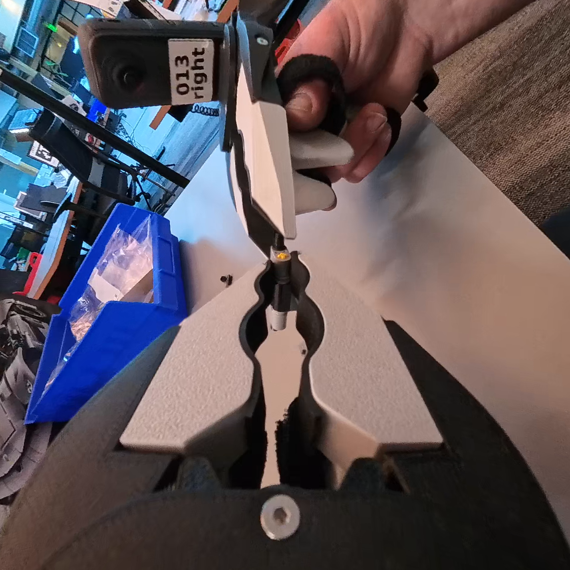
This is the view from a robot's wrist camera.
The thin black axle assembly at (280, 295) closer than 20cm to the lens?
Yes
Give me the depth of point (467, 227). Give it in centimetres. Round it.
20cm
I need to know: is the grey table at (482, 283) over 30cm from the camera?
No
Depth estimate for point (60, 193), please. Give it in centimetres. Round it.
311cm
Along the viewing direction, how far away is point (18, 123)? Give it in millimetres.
2620mm
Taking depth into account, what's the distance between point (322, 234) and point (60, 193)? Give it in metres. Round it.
3.66m
